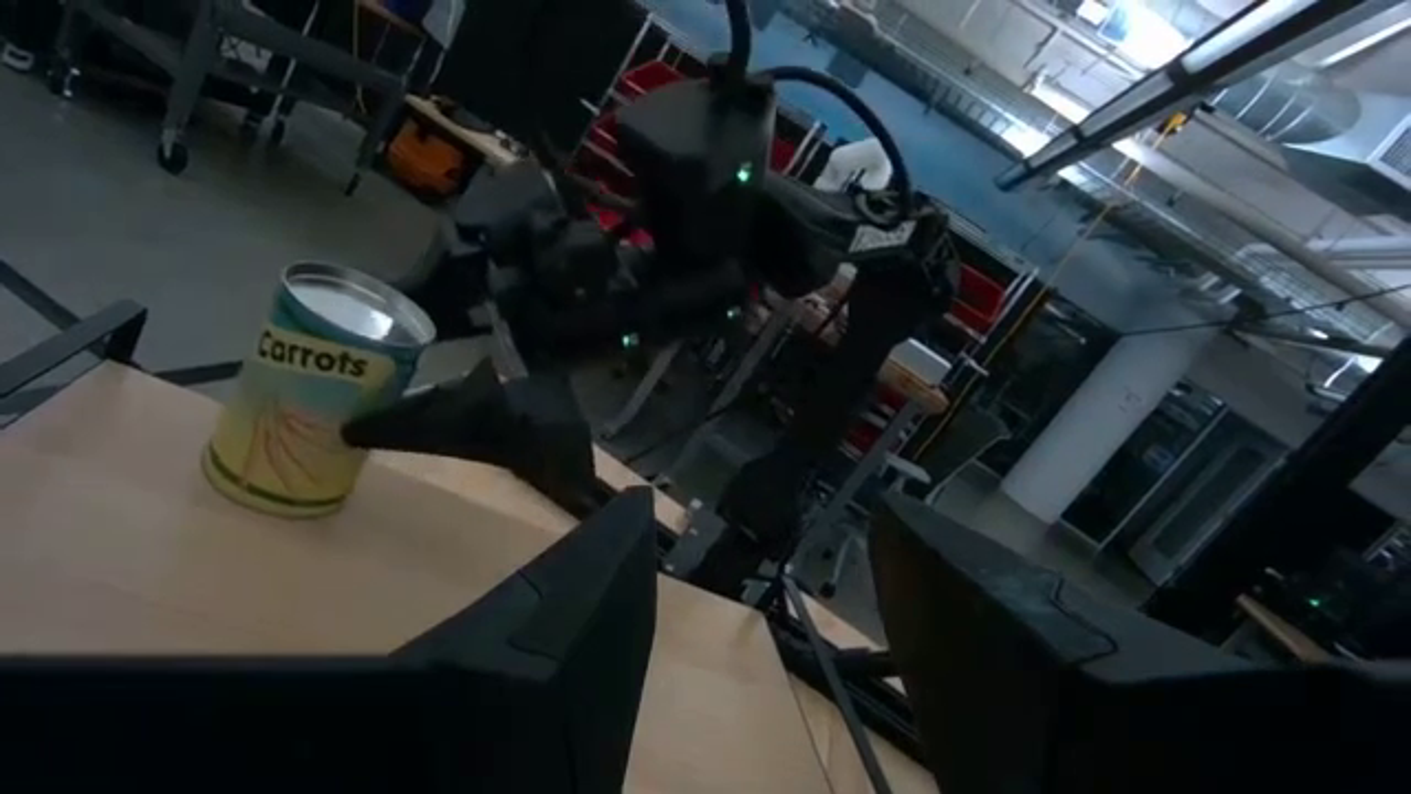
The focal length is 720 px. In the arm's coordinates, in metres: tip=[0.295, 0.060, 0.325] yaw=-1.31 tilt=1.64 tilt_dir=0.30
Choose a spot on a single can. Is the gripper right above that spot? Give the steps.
Single can: at (309, 420)
Going straight down, the gripper lands: below the image
Offset right in the image ≈ -0.134 m
Offset up in the image ≈ 0.199 m
Image right, in the arm's axes = (cos(yaw), sin(yaw)) = (cos(-1.31), sin(-1.31)) = (0.258, -0.966)
Image up, in the arm's axes = (-sin(yaw), cos(yaw)) = (0.966, 0.258)
Move = offset right * image right + offset up * image up = -0.134 * (0.258, -0.966) + 0.199 * (0.966, 0.258) = (0.158, 0.181) m
New position = tip + move = (0.295, 0.060) + (0.158, 0.181) = (0.453, 0.241) m
Length of the move = sqrt(0.158^2 + 0.181^2) = 0.240 m
Lined up (within 0.02 m)? 0.240 >= 0.02, so no
